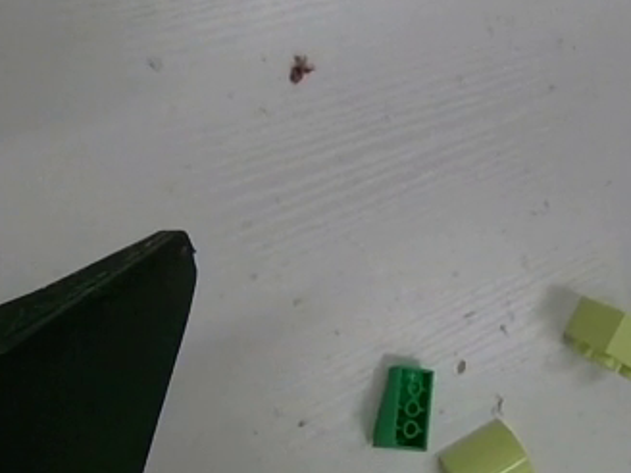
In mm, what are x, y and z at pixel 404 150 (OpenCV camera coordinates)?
(36, -35, 301)

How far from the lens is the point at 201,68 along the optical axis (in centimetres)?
27.7

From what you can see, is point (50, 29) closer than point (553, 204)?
Yes

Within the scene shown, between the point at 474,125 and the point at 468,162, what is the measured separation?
0.016 meters

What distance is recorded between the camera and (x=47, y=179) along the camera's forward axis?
270 mm

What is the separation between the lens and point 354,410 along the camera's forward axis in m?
0.312

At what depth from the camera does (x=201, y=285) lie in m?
0.289

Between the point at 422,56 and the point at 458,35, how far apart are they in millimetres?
19

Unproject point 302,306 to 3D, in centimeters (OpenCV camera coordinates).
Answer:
(-0.4, 2.7, 30.0)

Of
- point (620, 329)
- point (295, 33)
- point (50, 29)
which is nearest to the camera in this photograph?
point (50, 29)

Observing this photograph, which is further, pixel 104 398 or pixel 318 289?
pixel 318 289

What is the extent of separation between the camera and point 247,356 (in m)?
0.297

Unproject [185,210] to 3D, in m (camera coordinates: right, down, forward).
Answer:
(-0.046, -0.010, 0.283)

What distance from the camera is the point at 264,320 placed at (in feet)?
0.974

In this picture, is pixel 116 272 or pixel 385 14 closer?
pixel 116 272

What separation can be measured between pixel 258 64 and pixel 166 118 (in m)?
0.038

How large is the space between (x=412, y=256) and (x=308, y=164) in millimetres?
58

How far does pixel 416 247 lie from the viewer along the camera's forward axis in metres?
0.309

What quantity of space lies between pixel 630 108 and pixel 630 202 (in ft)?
0.144

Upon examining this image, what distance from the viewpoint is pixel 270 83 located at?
0.930 ft

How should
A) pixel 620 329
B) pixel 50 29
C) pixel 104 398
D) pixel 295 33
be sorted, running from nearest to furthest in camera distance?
pixel 104 398, pixel 50 29, pixel 295 33, pixel 620 329

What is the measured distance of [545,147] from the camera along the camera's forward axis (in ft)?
1.040
